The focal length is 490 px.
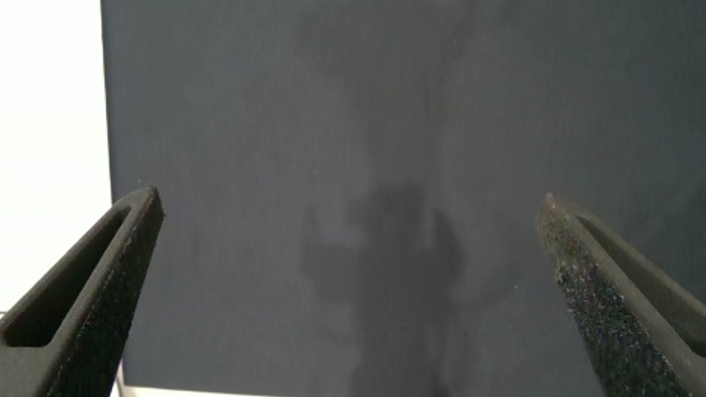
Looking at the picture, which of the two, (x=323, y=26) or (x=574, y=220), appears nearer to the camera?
(x=574, y=220)

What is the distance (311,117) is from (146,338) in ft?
0.835

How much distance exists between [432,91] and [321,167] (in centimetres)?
10.9

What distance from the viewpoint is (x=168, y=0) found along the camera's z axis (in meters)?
0.424

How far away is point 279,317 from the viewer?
0.428 metres

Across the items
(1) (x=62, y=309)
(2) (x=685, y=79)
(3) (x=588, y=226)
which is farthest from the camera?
(2) (x=685, y=79)

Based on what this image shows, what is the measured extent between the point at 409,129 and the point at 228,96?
158 millimetres

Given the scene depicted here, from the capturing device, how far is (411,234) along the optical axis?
0.417 metres

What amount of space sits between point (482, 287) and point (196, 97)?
0.294 meters

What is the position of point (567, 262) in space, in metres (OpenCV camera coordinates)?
(0.049, 0.015, 0.116)

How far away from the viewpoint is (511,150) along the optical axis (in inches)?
16.07

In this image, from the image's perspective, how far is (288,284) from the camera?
0.427 meters

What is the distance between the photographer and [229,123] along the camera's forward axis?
424mm

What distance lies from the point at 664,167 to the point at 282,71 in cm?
31.2

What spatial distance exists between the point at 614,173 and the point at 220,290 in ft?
1.114

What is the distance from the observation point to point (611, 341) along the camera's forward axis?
0.322 ft

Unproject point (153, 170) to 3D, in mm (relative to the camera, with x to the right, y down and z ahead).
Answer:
(-181, -26, 431)

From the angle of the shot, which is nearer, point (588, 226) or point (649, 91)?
point (588, 226)

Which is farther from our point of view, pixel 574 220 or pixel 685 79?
pixel 685 79

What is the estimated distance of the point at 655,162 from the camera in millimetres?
401

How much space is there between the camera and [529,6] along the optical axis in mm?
403

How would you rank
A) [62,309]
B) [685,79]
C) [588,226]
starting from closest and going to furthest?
1. [62,309]
2. [588,226]
3. [685,79]

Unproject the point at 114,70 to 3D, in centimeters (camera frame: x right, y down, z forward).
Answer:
(-21.6, -11.6, 43.1)
